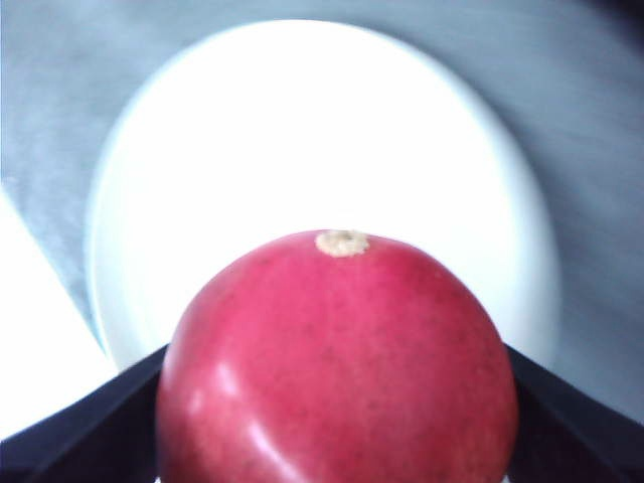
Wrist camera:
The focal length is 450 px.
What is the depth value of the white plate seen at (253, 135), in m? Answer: 0.212
